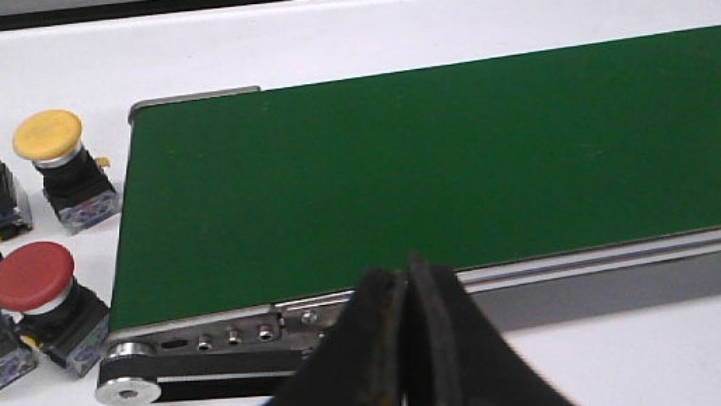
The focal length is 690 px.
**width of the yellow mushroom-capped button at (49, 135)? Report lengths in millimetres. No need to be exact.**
roughly 38 mm

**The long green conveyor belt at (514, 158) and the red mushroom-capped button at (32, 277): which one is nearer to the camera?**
the red mushroom-capped button

